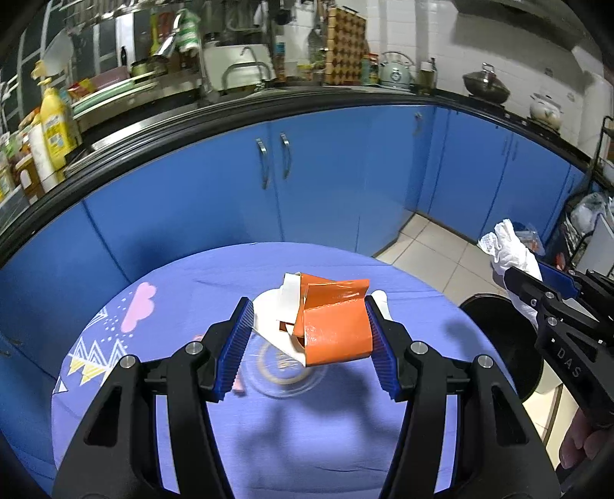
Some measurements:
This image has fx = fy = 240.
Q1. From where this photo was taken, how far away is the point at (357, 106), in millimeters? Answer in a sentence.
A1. The point at (357, 106) appears at a camera distance of 575 millimeters.

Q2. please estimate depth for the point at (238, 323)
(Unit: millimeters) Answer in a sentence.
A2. The point at (238, 323) is at a depth of 91 millimeters.

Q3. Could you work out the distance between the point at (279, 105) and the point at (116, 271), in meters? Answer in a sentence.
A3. As the crow flies, the point at (279, 105) to the point at (116, 271) is 0.454 meters.

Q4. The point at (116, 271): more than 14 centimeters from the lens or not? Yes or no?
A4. Yes.

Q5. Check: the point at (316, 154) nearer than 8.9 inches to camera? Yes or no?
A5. No.

